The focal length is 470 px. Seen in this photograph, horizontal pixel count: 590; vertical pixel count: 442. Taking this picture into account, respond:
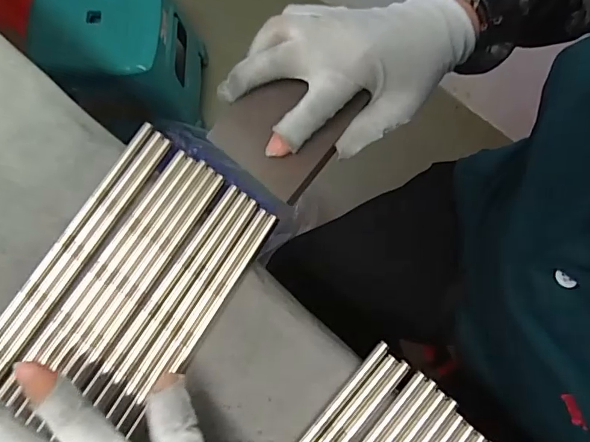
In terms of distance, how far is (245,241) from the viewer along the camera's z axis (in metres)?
0.302

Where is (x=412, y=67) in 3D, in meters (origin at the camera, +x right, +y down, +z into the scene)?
(0.070, -0.092, 0.271)

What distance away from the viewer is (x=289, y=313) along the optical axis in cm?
29.7

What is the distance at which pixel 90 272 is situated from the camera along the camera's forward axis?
0.300 meters

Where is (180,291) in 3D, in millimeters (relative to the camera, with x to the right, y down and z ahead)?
(-71, 43, 296)

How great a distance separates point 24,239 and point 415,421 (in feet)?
0.878

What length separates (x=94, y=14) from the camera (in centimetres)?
86.4

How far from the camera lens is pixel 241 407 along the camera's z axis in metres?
0.286

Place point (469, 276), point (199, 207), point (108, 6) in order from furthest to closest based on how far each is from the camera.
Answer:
point (108, 6) → point (469, 276) → point (199, 207)

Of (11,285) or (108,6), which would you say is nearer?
(11,285)

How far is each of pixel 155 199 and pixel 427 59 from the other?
0.194 metres

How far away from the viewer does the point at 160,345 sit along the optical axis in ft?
0.951

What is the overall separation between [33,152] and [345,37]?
0.736ft

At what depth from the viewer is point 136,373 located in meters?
0.287

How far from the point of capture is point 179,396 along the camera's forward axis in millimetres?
253

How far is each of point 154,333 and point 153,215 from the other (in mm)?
74

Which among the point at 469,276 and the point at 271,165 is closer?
the point at 271,165

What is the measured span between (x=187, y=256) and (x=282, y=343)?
0.081 metres

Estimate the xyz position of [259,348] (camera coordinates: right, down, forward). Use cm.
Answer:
(-2.1, 7.7, 29.0)

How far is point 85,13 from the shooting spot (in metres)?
0.862

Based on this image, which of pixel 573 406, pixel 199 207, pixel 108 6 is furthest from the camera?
pixel 108 6

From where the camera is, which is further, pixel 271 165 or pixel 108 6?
pixel 108 6

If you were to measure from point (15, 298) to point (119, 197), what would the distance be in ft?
0.279
